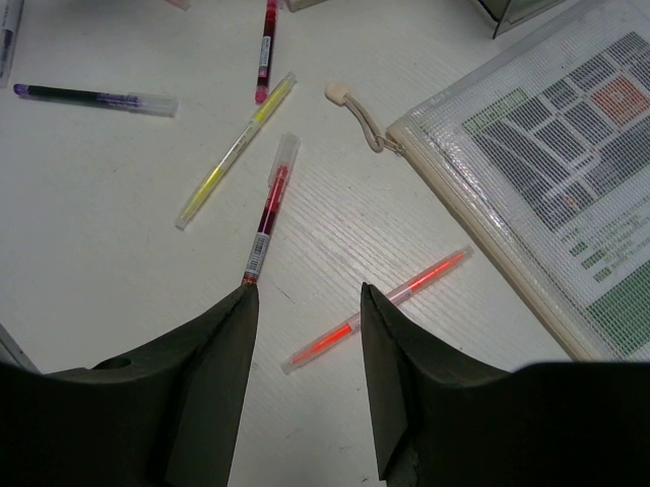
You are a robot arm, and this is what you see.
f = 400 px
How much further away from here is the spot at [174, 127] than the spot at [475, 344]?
5.6 centimetres
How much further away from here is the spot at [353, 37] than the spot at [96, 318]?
5.2 centimetres
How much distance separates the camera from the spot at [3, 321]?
28.7 centimetres
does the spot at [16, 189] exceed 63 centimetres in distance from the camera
no
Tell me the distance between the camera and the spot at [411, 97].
31.7 centimetres
